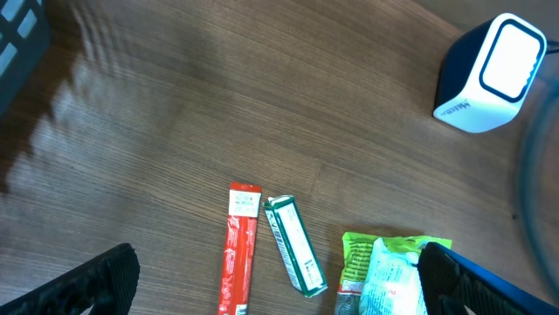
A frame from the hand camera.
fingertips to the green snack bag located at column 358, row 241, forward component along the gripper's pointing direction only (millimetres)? 166
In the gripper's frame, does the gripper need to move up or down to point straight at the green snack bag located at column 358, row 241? down
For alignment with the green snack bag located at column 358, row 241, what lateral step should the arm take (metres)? right: 0.085
